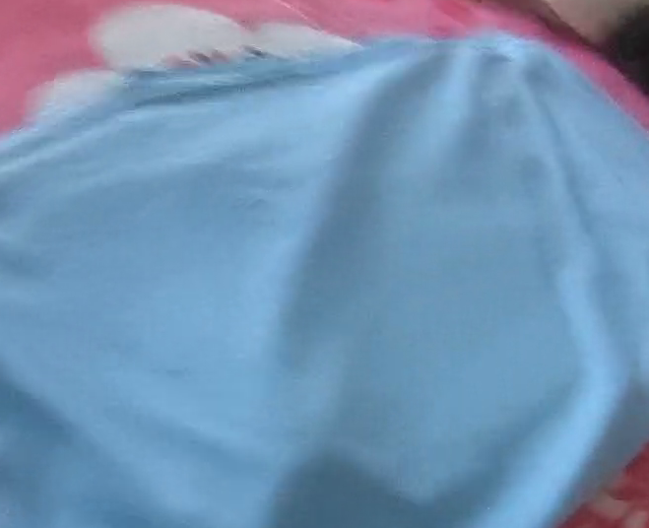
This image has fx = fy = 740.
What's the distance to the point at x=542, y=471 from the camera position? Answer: 25.0 cm
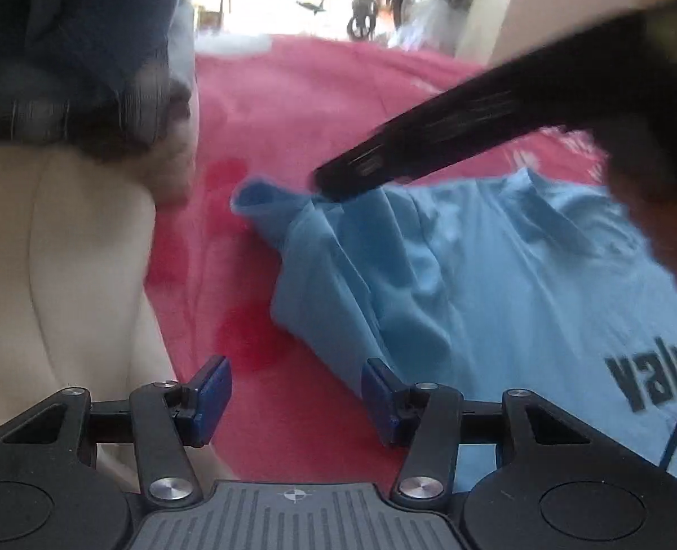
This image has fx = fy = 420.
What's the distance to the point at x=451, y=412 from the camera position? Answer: 8.9 cm
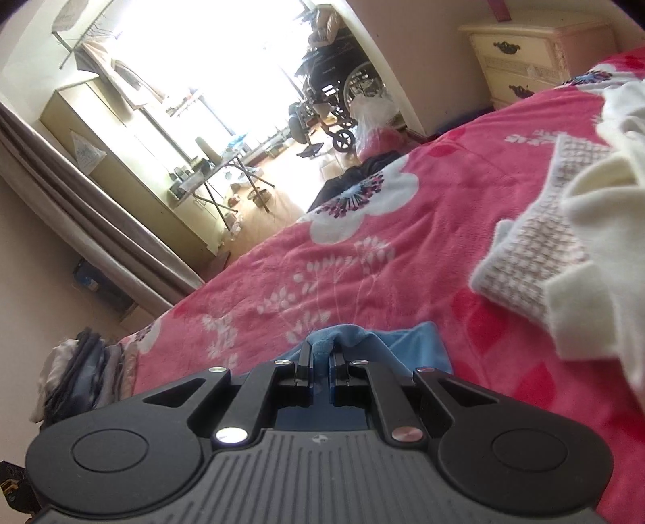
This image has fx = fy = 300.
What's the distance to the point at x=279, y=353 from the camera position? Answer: 36.3 cm
